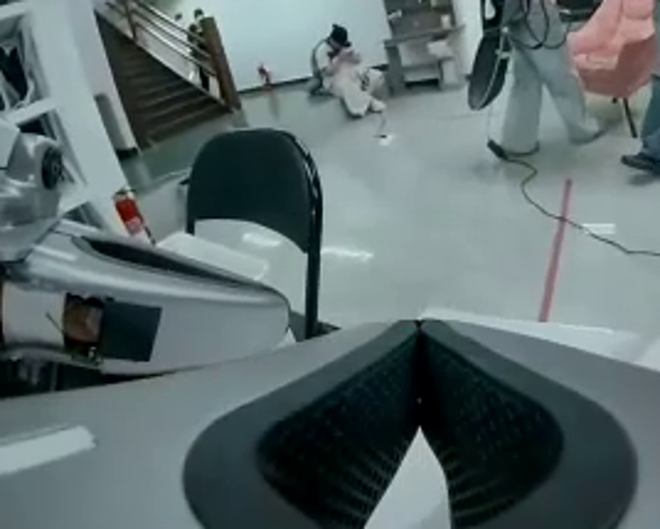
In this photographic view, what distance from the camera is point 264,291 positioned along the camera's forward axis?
16.6 cm

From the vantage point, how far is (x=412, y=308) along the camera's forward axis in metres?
1.306

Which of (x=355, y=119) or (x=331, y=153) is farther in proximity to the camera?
(x=355, y=119)

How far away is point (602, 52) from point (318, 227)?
2.282 m

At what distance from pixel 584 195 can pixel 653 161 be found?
38.5 centimetres

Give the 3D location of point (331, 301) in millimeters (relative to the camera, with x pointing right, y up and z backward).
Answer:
(4, -141, -1491)

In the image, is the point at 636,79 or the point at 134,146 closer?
the point at 636,79

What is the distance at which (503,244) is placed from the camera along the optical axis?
137.2cm

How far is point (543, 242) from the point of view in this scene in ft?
4.239

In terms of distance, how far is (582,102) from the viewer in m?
1.571

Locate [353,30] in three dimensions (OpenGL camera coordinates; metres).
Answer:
(0.187, 2.891, -4.068)

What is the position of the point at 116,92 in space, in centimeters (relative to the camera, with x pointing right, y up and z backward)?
(-231.3, 161.2, -351.4)

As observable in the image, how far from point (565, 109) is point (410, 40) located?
265.7cm

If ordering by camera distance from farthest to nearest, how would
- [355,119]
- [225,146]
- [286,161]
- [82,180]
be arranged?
[355,119] > [82,180] > [225,146] > [286,161]

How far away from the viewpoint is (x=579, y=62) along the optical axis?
1.676 m

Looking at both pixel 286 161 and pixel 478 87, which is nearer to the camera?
pixel 286 161

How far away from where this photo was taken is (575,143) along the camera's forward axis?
1762mm

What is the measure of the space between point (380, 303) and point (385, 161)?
4.424ft

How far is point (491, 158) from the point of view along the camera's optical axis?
1979mm

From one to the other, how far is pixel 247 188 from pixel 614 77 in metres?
2.045

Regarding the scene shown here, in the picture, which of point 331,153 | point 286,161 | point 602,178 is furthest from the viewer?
point 331,153

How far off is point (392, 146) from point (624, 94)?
1642 mm

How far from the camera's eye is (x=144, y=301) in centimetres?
12.6
